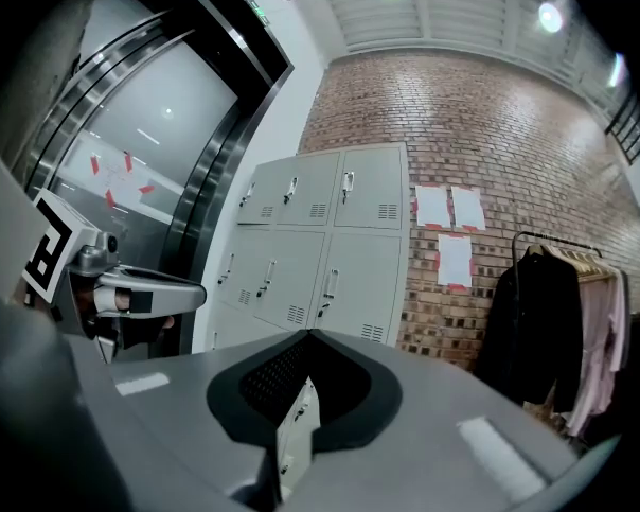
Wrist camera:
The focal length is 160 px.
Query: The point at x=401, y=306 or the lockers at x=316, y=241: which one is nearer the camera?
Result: point at x=401, y=306
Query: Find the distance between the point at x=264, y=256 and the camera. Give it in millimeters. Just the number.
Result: 758
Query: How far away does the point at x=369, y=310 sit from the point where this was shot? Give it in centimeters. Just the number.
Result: 52.1
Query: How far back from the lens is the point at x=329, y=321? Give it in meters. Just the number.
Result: 0.563
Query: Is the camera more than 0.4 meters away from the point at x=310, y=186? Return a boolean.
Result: True
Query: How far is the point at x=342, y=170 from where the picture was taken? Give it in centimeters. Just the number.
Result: 71.8
